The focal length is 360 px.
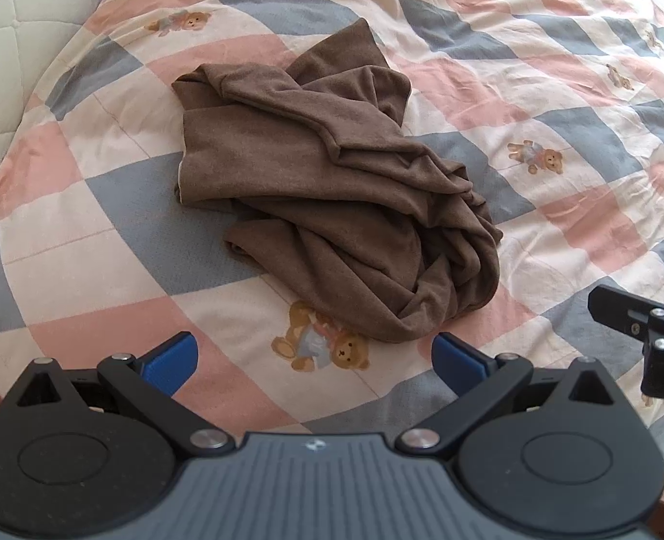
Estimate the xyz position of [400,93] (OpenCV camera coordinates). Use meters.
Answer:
(0.077, -0.191, 0.355)

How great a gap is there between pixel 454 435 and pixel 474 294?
0.282 metres

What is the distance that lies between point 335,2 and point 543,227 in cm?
36.3

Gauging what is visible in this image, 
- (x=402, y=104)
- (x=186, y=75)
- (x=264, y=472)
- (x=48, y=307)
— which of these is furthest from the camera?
(x=402, y=104)

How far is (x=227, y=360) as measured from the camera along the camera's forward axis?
0.242m

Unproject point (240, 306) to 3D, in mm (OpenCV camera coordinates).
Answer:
(-64, 26, 248)

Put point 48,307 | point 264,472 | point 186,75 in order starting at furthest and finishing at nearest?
point 186,75
point 48,307
point 264,472

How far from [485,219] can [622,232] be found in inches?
9.00

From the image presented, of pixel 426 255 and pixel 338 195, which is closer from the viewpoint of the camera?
pixel 338 195

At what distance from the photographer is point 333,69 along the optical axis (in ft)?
1.048

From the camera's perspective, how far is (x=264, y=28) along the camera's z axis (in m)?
0.304

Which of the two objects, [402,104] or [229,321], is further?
[402,104]

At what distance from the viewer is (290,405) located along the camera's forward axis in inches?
9.87

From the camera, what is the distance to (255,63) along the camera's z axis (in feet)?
0.950

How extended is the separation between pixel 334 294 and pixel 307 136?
127 millimetres

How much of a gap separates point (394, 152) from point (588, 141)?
1.084ft

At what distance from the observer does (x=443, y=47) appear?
1.394 feet

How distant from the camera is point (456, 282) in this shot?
325 mm

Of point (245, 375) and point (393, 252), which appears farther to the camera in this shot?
point (393, 252)

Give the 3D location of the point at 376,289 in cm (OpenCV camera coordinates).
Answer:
(3.5, 1.5, 28.1)

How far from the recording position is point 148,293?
0.792 feet

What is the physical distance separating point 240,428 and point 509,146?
0.415 m

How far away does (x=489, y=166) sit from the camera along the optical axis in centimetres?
37.5
